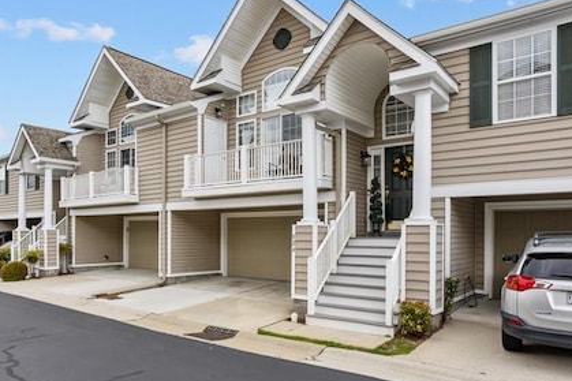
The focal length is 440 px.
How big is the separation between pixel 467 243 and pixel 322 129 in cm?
434

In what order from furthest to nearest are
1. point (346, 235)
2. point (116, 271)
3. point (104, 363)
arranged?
point (116, 271) → point (346, 235) → point (104, 363)

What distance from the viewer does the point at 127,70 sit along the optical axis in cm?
1686

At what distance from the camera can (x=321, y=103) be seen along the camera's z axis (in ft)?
32.5

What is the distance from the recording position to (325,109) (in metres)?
10.1

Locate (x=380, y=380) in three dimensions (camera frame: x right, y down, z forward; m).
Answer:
(1.21, 2.48, 5.79)

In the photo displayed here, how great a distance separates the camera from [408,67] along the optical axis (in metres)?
9.07

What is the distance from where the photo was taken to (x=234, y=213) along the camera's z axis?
1636 centimetres

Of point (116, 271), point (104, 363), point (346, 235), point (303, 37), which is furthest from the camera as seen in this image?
point (116, 271)

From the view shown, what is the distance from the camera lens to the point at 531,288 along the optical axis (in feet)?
20.8

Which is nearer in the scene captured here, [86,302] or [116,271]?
[86,302]

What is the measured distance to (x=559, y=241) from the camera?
6871 millimetres

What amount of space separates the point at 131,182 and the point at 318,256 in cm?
949

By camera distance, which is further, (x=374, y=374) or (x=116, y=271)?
(x=116, y=271)

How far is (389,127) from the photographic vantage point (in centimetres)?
1210

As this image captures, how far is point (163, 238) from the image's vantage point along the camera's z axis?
586 inches

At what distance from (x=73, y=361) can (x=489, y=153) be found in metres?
8.67

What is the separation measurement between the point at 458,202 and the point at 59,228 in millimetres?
15965

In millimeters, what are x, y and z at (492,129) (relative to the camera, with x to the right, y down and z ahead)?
(4085, -1204, 9636)

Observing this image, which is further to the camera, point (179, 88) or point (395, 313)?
point (179, 88)

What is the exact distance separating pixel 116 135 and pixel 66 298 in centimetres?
908

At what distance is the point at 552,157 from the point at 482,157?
45.4 inches

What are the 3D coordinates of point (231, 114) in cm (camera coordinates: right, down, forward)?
(-188, -254, 1487)
